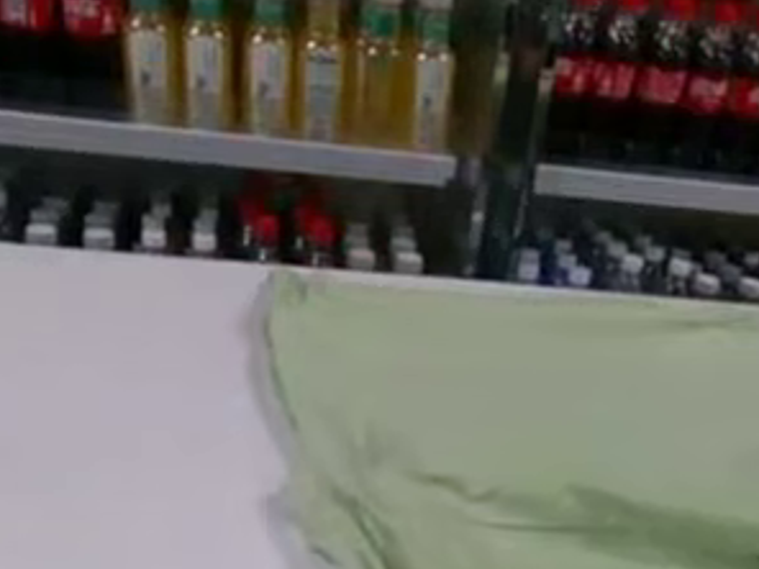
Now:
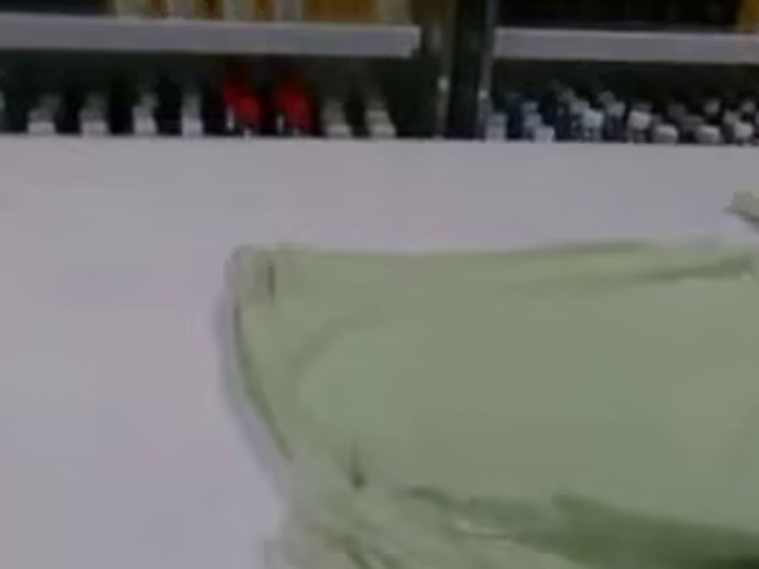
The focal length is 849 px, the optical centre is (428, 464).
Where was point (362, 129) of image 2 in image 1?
[387, 256]
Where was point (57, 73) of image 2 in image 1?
[67, 177]
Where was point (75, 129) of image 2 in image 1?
[78, 237]
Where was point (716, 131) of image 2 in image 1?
out of view
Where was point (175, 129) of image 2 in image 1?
[186, 241]
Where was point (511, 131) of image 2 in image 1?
[544, 269]
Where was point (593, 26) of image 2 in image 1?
[638, 170]
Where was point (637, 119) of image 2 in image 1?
[677, 266]
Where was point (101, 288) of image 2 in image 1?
[18, 462]
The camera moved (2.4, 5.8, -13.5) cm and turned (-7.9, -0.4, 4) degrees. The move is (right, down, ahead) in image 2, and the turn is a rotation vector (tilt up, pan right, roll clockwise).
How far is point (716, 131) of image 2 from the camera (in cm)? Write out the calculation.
In image 1: out of view, so can't triangulate
Estimated depth ~ 142.7 cm
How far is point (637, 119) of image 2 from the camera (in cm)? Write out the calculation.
In image 1: (677, 266)
Lens distortion: small
Corrected for the turn = (677, 266) rotated by (7.9, 0.4, -4) degrees = (675, 119)
Disparity in x = 675 - 637 = 38 px
Pixels from centre = 675 - 428 = 247 px
Depth = (focal length * move right - pixels from centre * move ahead) / disparity = (849 * 2.4 - 247 * (-13.5)) / 38 = (2037.6 - (-3334.5)) / 38 = 5372.1 / 38 = 141.4 cm
